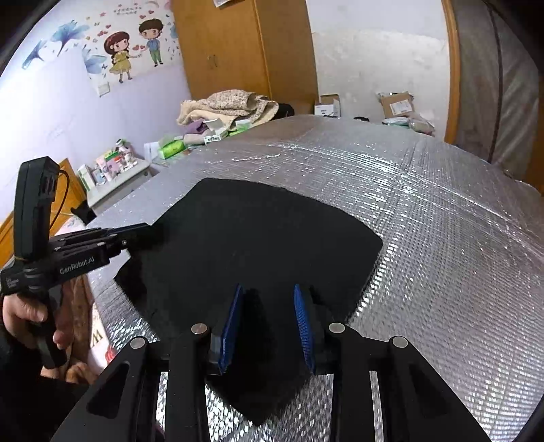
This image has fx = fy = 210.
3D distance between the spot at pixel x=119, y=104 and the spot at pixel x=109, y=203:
30.6 inches
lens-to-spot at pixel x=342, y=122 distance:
20.2 inches
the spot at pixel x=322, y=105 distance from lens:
49.6 inches
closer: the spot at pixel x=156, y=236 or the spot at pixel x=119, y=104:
the spot at pixel x=156, y=236
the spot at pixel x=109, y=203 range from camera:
33.5 inches
